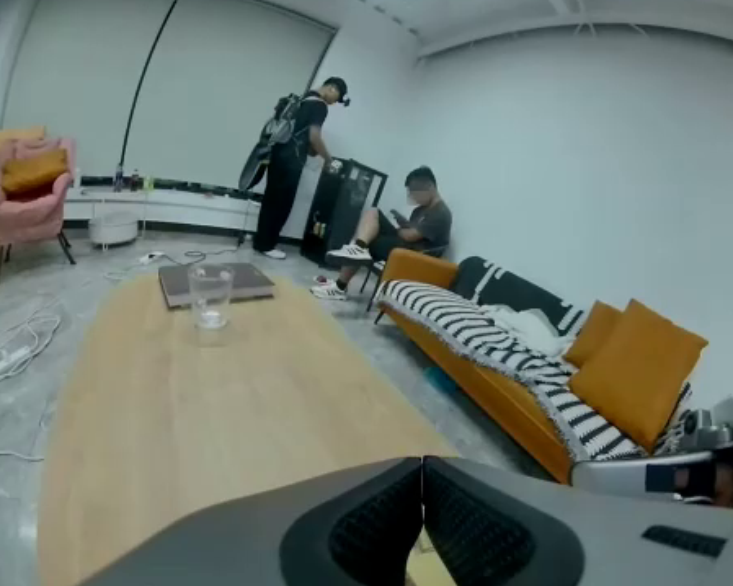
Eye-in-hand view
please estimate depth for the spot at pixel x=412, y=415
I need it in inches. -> 14.2
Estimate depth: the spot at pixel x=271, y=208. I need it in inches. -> 91.7
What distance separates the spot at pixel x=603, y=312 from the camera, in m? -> 0.871
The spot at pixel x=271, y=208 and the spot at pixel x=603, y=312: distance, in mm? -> 2642
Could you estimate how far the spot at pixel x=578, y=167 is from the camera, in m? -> 1.149
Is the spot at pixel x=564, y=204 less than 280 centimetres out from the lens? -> Yes
